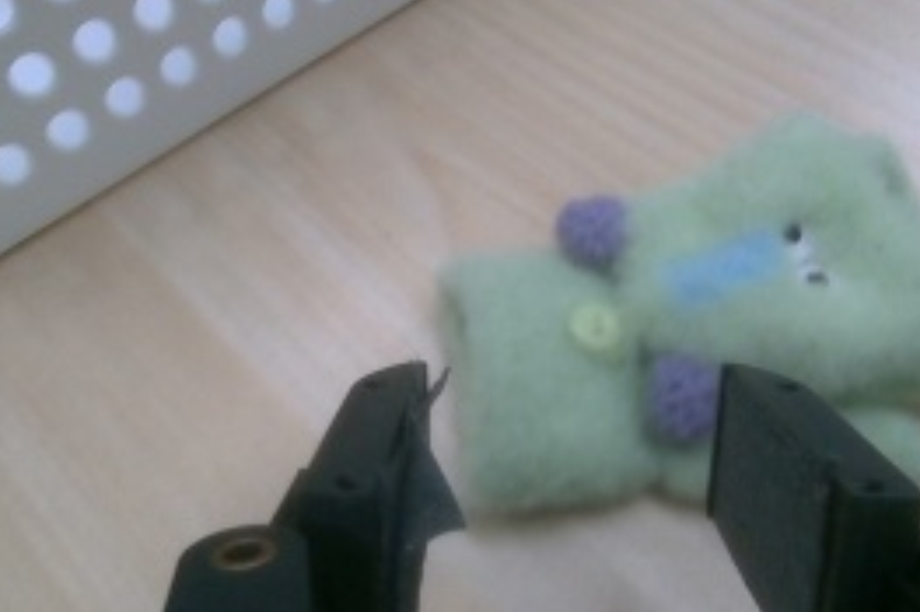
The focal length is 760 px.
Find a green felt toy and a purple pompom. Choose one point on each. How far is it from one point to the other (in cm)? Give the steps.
Green felt toy: pixel (778, 267), depth ~ 15.0 cm
Purple pompom: pixel (592, 218), depth ~ 16.3 cm
Offset in the image plane ~ 3.7 cm
Depth offset = 16.3 - 15.0 = 1.3 cm
Total distance = sqrt(offset in the image plane**2 + depth offset**2) = sqrt(3.7**2 + 1.3**2) = 3.9 cm
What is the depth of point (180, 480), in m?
0.156
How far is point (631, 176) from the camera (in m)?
0.195
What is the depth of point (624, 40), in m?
0.221
